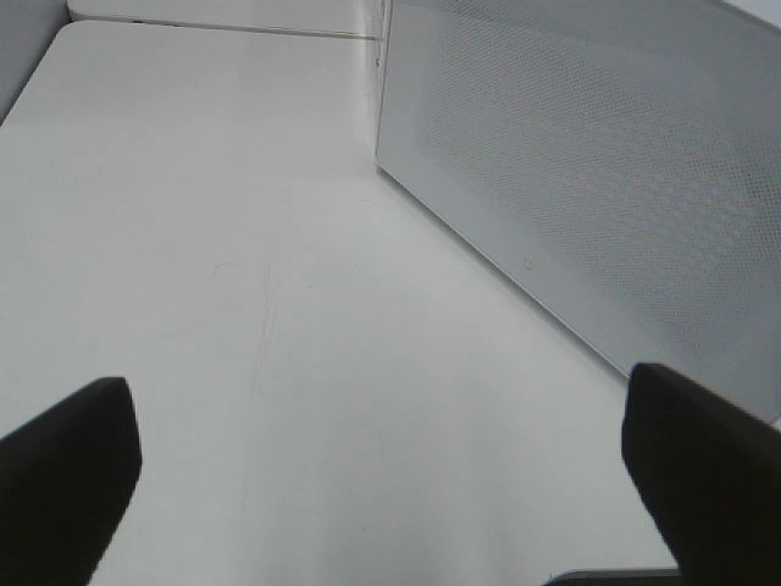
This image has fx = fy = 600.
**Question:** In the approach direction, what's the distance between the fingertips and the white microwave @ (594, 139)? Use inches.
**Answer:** Roughly 10.2 inches.

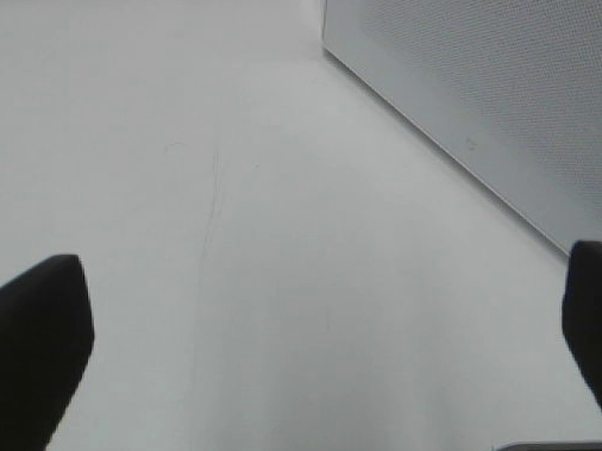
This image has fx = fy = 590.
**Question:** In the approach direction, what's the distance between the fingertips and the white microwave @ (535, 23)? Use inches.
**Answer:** Roughly 10.2 inches.

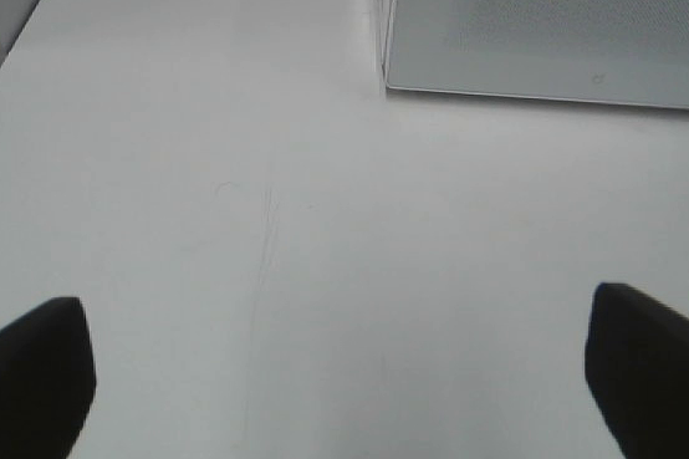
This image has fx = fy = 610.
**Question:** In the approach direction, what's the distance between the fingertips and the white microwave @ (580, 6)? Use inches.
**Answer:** Roughly 14.5 inches.

